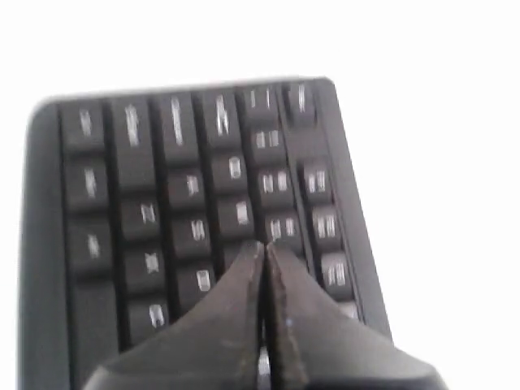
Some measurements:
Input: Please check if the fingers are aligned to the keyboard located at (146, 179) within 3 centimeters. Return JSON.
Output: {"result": false}
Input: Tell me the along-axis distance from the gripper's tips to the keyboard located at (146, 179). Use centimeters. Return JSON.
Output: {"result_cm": 5.5}
